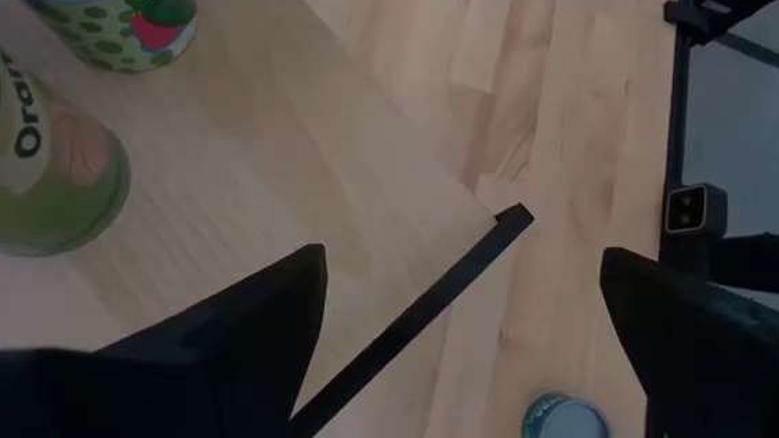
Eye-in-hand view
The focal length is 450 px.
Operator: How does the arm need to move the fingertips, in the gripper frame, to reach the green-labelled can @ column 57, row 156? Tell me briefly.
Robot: Should be 13.7 centimeters left, 1.6 centimeters up and 4.7 centimeters forward.
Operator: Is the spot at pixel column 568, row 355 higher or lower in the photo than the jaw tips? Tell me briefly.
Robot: In the photo, the spot at pixel column 568, row 355 appears lower than the jaw tips.
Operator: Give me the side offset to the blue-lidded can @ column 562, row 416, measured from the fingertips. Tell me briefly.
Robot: From here, 9.1 centimeters right.
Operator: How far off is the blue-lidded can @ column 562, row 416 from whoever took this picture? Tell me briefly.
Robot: About 34.9 centimeters from the camera.
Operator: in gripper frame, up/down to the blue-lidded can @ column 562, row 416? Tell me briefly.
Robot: Looks like 22.8 centimeters down.
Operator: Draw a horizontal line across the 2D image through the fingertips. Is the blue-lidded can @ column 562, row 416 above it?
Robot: No.
